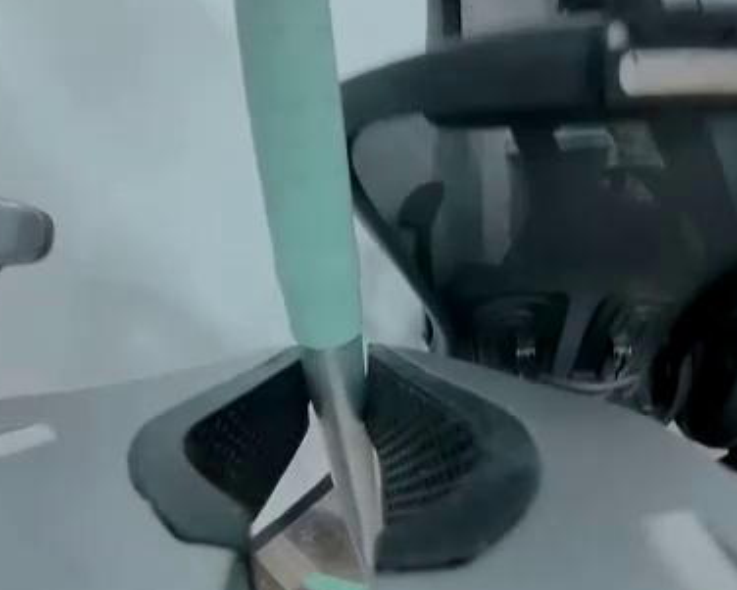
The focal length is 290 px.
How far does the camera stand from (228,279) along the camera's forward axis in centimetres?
46.3

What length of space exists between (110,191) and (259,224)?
24.3 centimetres

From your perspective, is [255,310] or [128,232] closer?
[128,232]

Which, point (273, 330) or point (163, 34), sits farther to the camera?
point (273, 330)

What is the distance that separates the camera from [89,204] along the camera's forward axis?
27.9cm

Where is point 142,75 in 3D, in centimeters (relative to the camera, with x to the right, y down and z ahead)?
(-32.2, -28.8, 26.8)

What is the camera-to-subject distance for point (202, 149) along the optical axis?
373mm

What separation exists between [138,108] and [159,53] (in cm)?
9.5

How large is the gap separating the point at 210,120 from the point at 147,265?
244 millimetres

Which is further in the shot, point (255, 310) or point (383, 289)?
point (383, 289)

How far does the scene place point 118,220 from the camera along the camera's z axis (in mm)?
314

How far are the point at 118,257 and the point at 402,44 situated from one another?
0.902m

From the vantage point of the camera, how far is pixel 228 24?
1.072 feet

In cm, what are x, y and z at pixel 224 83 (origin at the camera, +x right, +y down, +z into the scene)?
(-23.7, -33.3, 36.3)

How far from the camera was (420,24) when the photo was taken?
0.717 meters

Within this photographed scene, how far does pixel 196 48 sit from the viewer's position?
12.14 inches

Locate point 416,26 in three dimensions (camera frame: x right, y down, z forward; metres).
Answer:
(0.180, -0.852, 0.702)

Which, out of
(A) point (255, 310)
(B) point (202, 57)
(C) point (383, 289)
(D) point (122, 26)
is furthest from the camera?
(C) point (383, 289)

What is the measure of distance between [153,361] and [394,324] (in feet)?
1.972

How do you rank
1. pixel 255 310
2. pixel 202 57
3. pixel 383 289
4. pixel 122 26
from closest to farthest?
pixel 122 26
pixel 202 57
pixel 255 310
pixel 383 289

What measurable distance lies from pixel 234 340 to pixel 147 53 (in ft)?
1.577

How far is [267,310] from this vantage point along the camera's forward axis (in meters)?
0.536

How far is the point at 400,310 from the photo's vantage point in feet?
2.843
